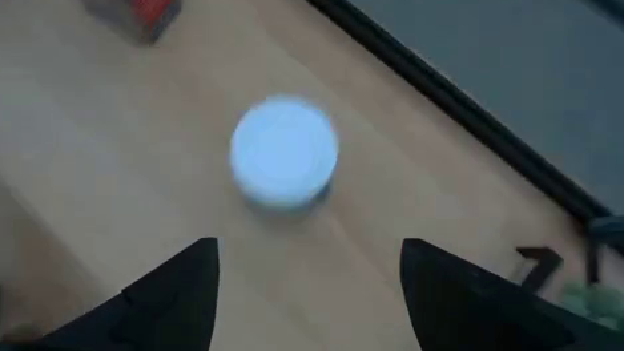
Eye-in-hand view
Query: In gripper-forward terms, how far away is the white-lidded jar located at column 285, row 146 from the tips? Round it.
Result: ~8cm
